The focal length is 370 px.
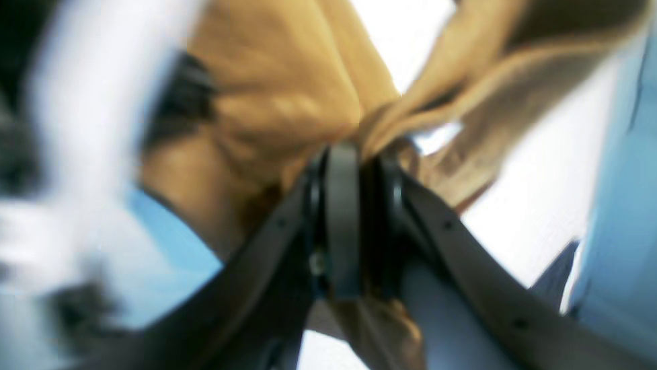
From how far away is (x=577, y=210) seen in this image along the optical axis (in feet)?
2.096

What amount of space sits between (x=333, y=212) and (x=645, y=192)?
815mm

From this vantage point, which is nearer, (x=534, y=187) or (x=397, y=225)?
(x=397, y=225)

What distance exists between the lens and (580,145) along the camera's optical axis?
53.0 cm

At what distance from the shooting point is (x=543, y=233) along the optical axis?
590mm

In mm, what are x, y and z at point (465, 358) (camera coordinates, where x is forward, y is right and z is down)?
(62, 24, 31)

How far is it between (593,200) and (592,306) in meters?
0.474

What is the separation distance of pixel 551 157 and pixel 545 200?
0.079 meters

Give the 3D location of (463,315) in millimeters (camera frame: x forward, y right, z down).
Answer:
(61, 23, 22)

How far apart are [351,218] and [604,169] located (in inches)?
28.98

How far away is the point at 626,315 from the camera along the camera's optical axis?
2.853 feet

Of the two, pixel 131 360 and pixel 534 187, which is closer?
pixel 131 360

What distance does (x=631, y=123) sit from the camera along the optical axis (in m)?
0.595

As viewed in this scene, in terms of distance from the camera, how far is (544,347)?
0.049 metres

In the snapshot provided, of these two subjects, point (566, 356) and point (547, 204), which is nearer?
point (566, 356)

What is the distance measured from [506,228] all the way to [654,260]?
0.499 metres

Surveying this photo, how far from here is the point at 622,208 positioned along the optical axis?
2.318 feet

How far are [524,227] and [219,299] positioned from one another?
56.7 cm

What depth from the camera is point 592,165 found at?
0.589 meters

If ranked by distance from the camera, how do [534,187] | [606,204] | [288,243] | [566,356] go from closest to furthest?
[566,356]
[288,243]
[534,187]
[606,204]

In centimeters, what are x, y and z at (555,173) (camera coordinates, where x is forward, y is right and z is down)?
(51.7, 33.5, -1.7)

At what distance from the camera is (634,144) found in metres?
0.614

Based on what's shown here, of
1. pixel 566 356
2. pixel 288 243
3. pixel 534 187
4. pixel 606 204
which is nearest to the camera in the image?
pixel 566 356
